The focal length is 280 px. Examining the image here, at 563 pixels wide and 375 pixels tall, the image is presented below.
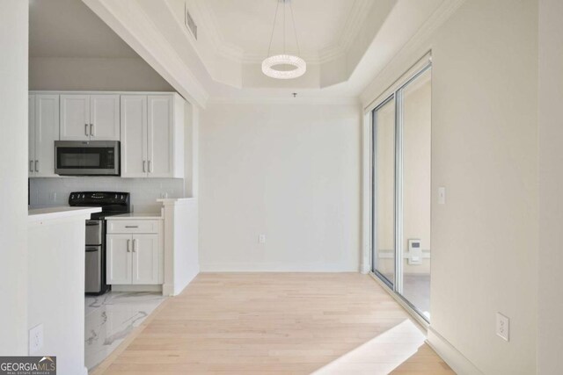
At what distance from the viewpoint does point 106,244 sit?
10.8 ft

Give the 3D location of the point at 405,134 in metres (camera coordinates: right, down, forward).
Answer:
(1.53, -0.65, 3.45)

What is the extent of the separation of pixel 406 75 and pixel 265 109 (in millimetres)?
2094

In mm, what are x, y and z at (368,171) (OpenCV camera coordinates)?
(1293, -236, 4184)

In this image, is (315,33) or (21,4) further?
(315,33)

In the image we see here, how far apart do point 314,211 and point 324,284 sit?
109 centimetres

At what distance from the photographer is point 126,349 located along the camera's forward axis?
7.19ft

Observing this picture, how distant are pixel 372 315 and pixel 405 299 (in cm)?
49

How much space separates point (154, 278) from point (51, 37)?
3.10 metres

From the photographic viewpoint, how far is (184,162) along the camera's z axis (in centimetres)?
392

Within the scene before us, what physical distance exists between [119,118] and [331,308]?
3.40 metres

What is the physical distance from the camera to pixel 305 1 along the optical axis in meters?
2.75

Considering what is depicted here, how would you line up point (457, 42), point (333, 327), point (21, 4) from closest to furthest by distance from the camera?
point (21, 4) < point (457, 42) < point (333, 327)

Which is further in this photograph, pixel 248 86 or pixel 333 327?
pixel 248 86

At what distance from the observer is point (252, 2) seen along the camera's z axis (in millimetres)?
2768

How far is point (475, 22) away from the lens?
1.78m

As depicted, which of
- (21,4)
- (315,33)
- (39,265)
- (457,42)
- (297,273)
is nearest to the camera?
(21,4)

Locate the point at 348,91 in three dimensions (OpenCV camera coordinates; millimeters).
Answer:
(963, -1372, 4012)

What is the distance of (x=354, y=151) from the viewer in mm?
4273

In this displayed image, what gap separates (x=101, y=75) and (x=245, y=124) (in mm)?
2037

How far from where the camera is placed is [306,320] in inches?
105

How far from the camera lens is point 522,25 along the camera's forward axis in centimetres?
145

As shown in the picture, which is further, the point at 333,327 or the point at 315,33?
the point at 315,33
